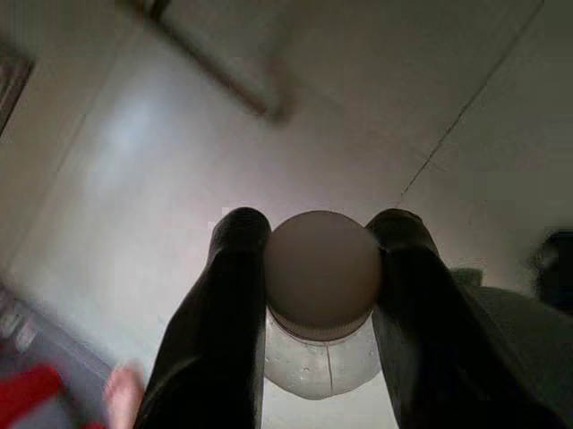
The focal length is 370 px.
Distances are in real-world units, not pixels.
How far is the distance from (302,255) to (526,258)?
60.7 cm

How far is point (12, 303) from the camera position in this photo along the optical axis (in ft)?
2.718

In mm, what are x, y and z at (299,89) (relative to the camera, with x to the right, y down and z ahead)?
(21, -201, 613)

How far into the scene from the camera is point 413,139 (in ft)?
1.882

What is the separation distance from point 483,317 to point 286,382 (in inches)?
2.80

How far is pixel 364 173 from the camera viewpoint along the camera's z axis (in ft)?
1.956

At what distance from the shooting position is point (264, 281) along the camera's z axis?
0.080 m

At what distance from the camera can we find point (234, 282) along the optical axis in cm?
6.7

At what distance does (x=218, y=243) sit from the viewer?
0.082 meters

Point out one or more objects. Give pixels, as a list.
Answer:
- floor (162, 179)

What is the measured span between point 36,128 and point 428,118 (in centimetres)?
83.4

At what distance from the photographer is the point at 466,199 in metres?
0.561

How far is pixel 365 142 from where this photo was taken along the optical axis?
23.31 inches

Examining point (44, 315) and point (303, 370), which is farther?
point (44, 315)

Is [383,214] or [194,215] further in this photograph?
[194,215]

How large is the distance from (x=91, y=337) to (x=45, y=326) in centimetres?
12.2

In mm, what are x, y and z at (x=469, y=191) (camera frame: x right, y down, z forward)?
(282, -27, 559)

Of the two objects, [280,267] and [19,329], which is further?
[19,329]
